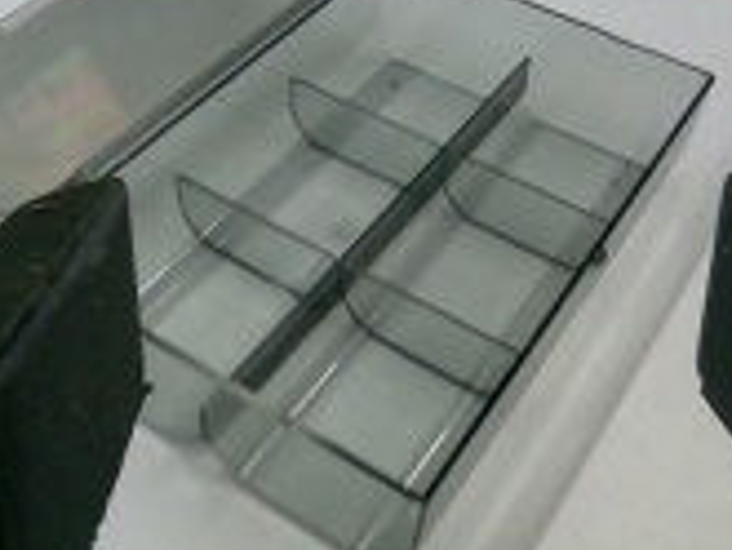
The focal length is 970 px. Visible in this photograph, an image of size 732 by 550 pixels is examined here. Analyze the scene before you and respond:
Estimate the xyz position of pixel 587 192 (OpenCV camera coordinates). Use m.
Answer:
(0.076, -0.028, 0.333)

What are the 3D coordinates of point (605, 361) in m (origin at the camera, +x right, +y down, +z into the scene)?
(0.071, 0.026, 0.286)

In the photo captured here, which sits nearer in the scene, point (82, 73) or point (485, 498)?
point (485, 498)

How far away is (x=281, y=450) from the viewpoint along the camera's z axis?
222mm

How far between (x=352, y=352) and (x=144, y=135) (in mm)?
86

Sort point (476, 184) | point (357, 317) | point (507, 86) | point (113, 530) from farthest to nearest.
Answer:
point (507, 86) → point (476, 184) → point (357, 317) → point (113, 530)

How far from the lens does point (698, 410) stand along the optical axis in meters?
0.277

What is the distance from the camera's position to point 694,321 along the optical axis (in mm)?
298

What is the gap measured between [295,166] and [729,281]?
0.240 metres

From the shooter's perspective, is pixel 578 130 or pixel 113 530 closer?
pixel 113 530

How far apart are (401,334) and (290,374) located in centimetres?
3.3

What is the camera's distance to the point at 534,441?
0.266 metres

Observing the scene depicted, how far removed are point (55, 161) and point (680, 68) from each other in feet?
0.685

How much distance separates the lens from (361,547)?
23.6 centimetres

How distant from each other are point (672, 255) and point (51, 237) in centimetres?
25.9

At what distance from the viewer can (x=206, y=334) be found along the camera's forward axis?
0.283 m

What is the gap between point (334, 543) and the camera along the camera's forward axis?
24.3 cm

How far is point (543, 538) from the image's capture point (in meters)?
0.247

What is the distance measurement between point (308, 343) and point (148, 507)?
0.209 feet

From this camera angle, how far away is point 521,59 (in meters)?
0.336

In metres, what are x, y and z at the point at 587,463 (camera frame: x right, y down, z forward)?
(0.060, 0.052, 0.263)

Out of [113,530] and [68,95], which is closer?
[113,530]

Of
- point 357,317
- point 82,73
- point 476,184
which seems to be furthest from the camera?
point 82,73
